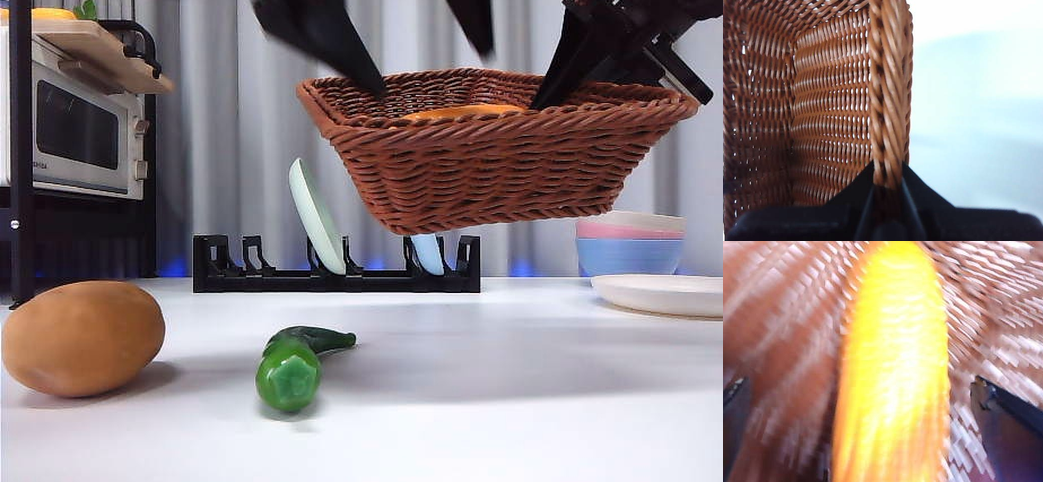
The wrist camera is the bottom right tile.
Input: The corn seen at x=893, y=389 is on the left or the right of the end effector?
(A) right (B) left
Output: A
